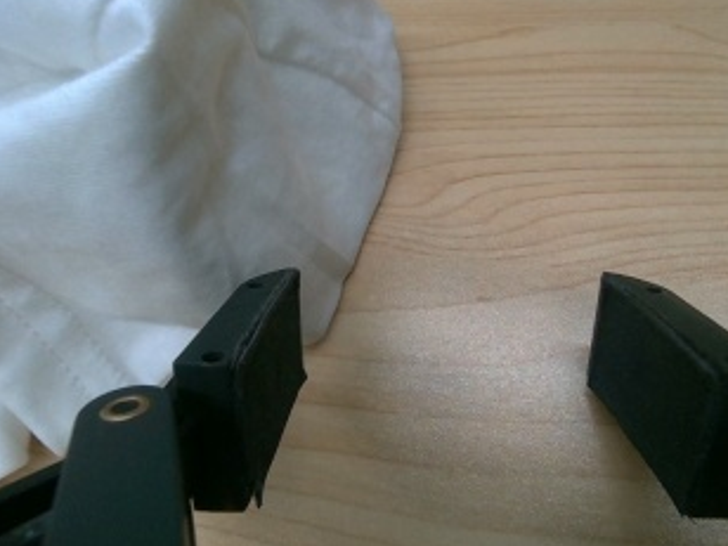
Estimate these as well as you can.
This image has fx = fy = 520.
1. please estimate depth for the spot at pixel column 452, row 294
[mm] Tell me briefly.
123 mm or so.
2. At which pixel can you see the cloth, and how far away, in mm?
column 114, row 176, 75 mm
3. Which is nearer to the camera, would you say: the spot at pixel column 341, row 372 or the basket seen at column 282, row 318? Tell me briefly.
I can't spot any basket.
